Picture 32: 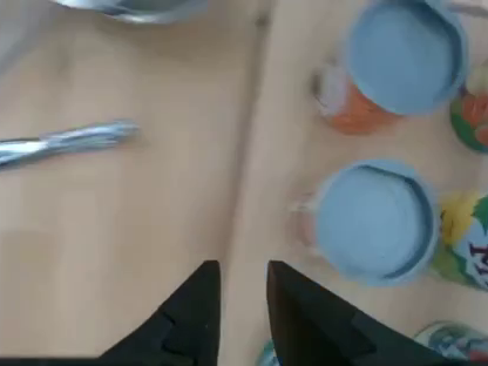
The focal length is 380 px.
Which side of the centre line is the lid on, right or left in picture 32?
right

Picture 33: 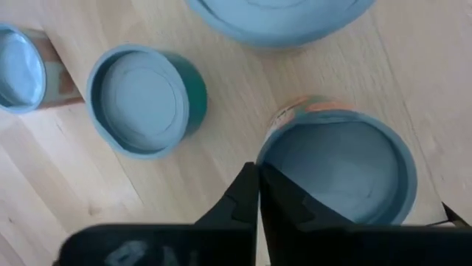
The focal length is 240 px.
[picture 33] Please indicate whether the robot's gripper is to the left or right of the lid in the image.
right

